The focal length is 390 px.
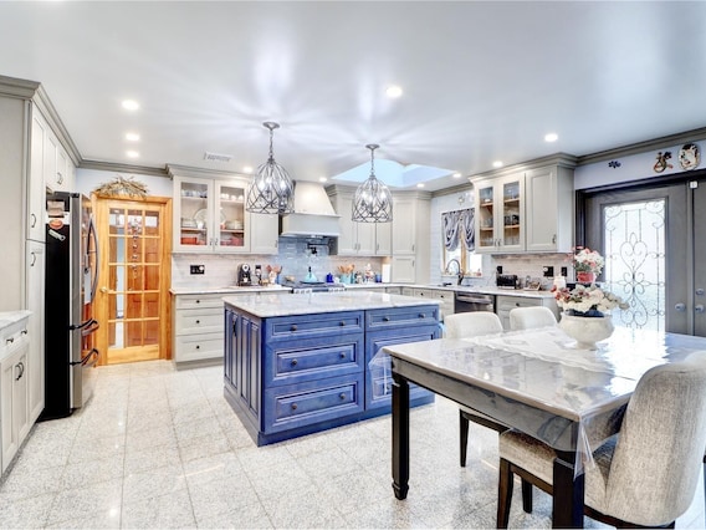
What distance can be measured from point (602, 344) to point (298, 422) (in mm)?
2008

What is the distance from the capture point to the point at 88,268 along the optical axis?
11.3 feet

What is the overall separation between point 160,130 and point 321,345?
2.51 meters

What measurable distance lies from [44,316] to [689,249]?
5.60 m

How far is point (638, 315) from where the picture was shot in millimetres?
4042

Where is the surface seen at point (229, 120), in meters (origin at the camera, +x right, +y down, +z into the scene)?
(-1.06, -1.25, 3.36)

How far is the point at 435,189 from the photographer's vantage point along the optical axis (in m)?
6.41

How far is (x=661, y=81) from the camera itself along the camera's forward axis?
263 cm

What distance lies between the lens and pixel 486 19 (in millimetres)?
1996

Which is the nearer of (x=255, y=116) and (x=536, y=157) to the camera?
(x=255, y=116)

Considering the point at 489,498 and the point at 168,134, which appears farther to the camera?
the point at 168,134

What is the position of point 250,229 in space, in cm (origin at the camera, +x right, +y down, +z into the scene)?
(-141, -49, 538)

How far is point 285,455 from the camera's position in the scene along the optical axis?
2.52 metres

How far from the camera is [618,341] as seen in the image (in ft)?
7.58

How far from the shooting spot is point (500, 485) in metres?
1.73

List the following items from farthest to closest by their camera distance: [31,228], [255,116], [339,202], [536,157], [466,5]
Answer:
[339,202] → [536,157] → [255,116] → [31,228] → [466,5]

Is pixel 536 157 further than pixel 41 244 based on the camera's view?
Yes

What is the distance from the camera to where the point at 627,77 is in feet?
8.50

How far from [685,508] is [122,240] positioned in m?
5.59

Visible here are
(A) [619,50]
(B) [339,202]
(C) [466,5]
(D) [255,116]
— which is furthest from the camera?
(B) [339,202]

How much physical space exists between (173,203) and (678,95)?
514 cm

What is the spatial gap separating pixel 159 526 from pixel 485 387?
1.65 m

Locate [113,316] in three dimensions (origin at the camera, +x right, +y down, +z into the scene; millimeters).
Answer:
(-3014, 650, 4931)
